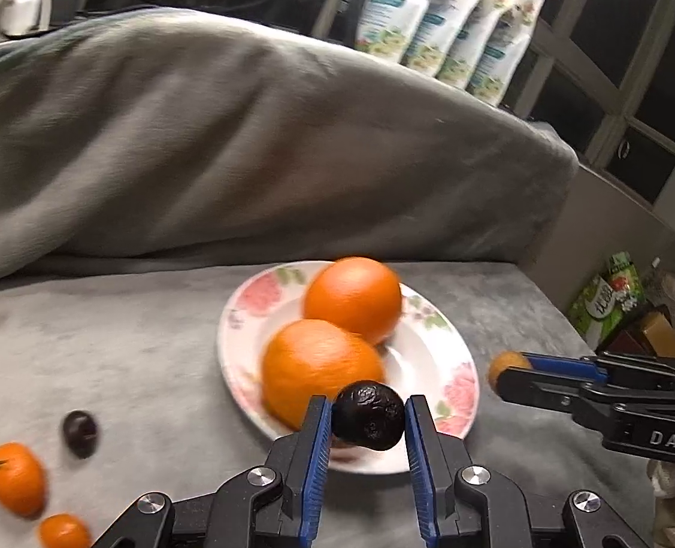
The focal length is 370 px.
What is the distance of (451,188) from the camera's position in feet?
1.21

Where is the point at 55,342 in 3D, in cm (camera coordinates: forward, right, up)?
(19.3, -19.3, -3.9)

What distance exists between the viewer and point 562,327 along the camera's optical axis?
39.6cm

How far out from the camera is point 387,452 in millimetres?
186

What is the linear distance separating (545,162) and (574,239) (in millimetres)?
247

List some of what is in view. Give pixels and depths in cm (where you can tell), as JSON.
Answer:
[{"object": "wrinkled dark fruit", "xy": [369, 415], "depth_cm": 11.2}, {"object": "grey blanket", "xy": [195, 148], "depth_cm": 23.6}, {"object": "floral plate", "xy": [451, 361], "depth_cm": 25.9}, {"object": "smaller mandarin", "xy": [65, 536]}]

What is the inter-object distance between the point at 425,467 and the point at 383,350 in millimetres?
196

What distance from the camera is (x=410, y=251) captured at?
1.308 feet

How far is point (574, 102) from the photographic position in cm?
132.0

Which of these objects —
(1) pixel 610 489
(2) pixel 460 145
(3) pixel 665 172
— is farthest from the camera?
(3) pixel 665 172

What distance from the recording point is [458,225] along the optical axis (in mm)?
402

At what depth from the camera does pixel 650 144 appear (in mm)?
1300

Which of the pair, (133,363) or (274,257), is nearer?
(133,363)

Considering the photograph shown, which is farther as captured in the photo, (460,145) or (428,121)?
(460,145)

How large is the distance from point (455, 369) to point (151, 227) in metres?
0.26

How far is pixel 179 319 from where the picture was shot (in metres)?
0.25

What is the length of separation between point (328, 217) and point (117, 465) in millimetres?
256

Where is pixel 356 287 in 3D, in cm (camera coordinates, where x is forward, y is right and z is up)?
(23.4, 1.2, -0.8)
